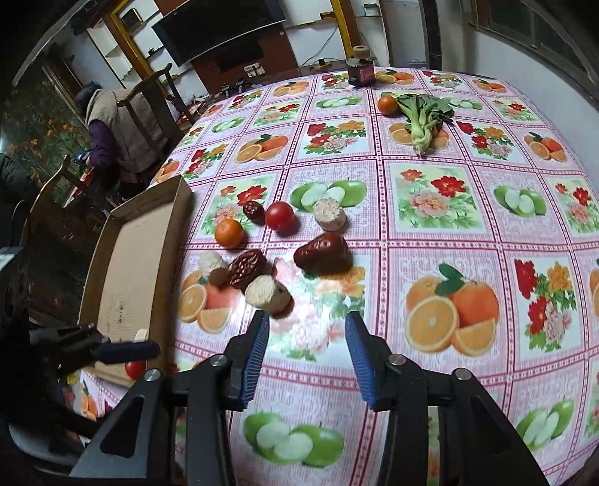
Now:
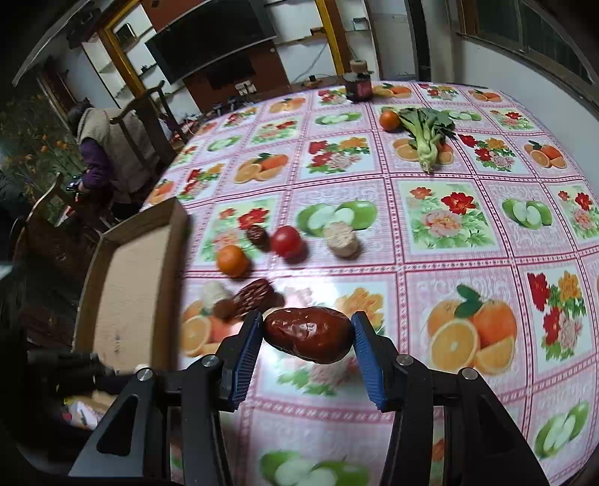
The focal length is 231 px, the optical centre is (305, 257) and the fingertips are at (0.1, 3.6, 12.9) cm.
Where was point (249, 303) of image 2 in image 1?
[241, 270]
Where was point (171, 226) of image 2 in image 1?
[175, 203]
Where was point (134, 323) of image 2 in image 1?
[137, 293]
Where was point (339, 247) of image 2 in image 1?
[327, 221]
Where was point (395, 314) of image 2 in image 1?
[376, 287]
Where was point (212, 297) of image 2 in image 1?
[209, 265]
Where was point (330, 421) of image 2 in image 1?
[309, 385]
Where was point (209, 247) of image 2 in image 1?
[209, 222]
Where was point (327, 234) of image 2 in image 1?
[316, 209]
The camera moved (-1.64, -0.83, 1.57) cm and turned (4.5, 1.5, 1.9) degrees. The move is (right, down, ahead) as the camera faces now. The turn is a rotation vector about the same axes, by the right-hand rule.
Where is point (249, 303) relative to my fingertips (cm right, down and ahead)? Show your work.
In image 1: (241, 270)
Lens distortion: small
With the camera's turn undone = (241, 270) rotated by (-4.5, -1.5, -1.9) degrees = (235, 291)
Parallax in x = 235 - 249 = -14 px
Pixels from centre = 235 - 305 = -70 px
Depth = (focal length * move right - pixels from centre * move ahead) / parallax = (231 * (-1.64) - (-70) * 1.57) / (-14) = (-378.84 - (-109.9)) / (-14) = -268.94 / (-14) = 19.2 cm
Right of the camera ~ -4.8 cm
Down from the camera ~ 4.0 cm
From the fingertips = (right, down, depth) - fingertips = (-4.8, 4.0, 19.2) - (0.1, 3.6, 12.9) = (-4.9, 0.4, 6.3) cm
If I closed now, would that point be between the fingertips? no
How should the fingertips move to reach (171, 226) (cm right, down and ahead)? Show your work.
In image 1: (175, 203)
Lens distortion: too large to triangulate
Depth by eye ~ 26.5 cm
Right of the camera ~ -17.6 cm
Down from the camera ~ -4.1 cm
From the fingertips = (right, down, depth) - fingertips = (-17.6, -4.1, 26.5) - (0.1, 3.6, 12.9) = (-17.7, -7.7, 13.6) cm
If I closed now, would that point be between the fingertips? no
